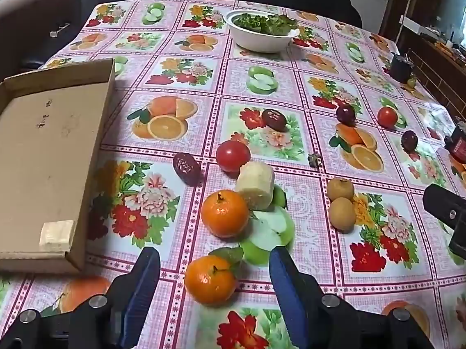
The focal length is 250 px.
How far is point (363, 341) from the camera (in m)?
0.061
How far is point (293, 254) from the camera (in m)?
0.190
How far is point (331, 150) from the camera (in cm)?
27.3
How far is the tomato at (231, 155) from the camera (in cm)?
22.7
